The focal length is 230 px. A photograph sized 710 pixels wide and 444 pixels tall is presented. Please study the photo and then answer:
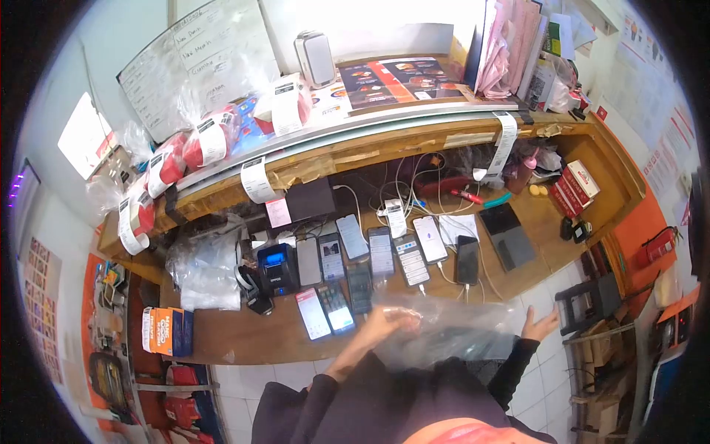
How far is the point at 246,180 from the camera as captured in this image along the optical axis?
41.6cm

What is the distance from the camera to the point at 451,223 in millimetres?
759

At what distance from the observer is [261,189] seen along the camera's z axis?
1.425ft

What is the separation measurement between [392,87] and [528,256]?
0.73 m

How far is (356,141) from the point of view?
1.426 ft

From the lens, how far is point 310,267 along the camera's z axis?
0.73 metres

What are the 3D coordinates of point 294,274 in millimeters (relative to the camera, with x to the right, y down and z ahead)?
(-218, 166, 704)

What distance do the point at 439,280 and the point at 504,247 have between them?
0.29 m

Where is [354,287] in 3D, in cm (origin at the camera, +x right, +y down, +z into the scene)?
(-2.3, 20.0, 68.5)

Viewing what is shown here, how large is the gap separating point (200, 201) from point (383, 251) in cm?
55.1

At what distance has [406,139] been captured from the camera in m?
0.44

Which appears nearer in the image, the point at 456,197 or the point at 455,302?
the point at 455,302

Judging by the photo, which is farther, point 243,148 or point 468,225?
point 468,225

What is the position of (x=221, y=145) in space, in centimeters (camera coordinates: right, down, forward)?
(-29.0, -16.0, 38.2)

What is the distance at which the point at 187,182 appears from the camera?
0.42 meters

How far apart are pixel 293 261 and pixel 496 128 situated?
0.71 m

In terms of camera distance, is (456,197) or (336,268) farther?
(456,197)

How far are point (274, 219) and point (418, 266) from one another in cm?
50.6

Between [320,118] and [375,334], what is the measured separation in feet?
1.52

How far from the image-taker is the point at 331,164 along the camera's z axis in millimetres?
449

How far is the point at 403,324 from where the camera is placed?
37.3 centimetres

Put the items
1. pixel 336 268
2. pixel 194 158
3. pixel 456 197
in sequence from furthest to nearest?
pixel 456 197, pixel 336 268, pixel 194 158

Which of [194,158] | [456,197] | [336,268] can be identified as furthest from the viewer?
[456,197]
